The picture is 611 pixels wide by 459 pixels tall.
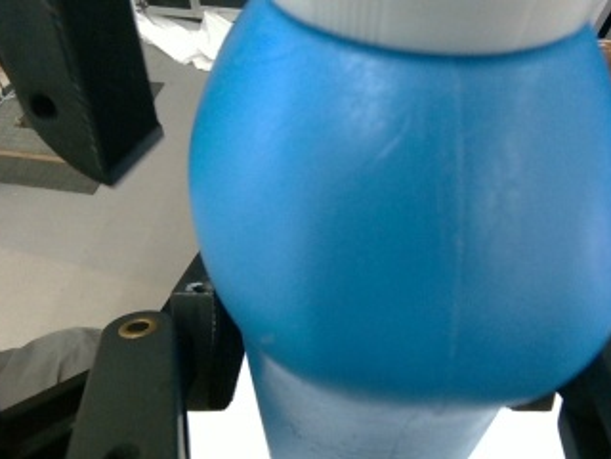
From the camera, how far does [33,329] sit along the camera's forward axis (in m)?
1.037

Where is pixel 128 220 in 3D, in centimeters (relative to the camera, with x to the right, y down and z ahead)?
(-52.6, -2.6, 124.4)

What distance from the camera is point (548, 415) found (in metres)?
0.286

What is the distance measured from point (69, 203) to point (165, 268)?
0.418 metres

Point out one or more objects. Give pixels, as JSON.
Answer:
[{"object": "bottle", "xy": [415, 211]}]

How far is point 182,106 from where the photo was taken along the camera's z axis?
1.575 m

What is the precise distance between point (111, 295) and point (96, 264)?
0.118 metres

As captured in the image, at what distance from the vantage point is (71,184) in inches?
52.53

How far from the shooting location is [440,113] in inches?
1.83

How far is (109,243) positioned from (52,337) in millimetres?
804

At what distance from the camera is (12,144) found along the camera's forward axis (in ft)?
4.652

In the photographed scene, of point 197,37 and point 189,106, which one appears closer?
point 189,106

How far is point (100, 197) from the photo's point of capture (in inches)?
51.20

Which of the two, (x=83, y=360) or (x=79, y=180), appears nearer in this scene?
(x=83, y=360)

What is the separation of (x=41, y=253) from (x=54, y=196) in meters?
0.218

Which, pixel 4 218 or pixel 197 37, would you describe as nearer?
pixel 4 218

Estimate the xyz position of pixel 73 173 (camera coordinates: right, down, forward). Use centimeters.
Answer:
(-75.9, -18.5, 136.6)

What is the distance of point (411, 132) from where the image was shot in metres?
0.047
